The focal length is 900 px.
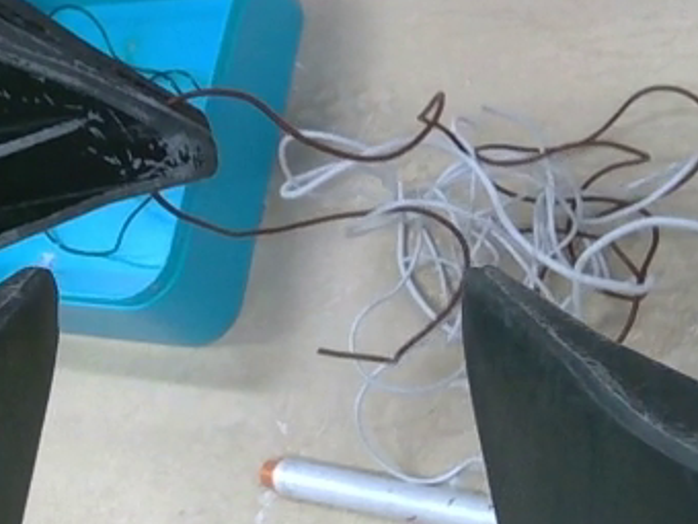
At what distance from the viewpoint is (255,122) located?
38.8 cm

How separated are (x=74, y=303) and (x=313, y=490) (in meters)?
0.116

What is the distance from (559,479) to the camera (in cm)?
10.6

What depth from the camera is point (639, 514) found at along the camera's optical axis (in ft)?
0.279

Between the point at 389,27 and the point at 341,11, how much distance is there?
2.8cm

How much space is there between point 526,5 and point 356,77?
0.081 meters

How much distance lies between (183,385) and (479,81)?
0.595 feet

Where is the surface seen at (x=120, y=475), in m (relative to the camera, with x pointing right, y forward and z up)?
(-0.097, 0.375, -0.089)

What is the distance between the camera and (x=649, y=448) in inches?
3.21

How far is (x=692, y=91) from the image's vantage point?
1.156 feet

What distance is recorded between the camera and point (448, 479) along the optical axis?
331mm

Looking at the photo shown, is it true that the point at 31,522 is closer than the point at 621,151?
No

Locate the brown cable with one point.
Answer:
(448,151)

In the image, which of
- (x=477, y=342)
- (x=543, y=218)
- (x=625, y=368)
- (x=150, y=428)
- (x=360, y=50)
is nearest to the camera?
(x=625, y=368)

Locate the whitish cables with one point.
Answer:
[522, 208]

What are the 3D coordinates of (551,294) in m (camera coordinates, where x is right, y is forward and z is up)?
(0.073, 0.338, -0.011)

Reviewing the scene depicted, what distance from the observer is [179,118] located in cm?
21.1

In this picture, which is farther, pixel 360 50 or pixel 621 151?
pixel 360 50

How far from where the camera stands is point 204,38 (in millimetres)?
440

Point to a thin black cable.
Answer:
[115, 251]
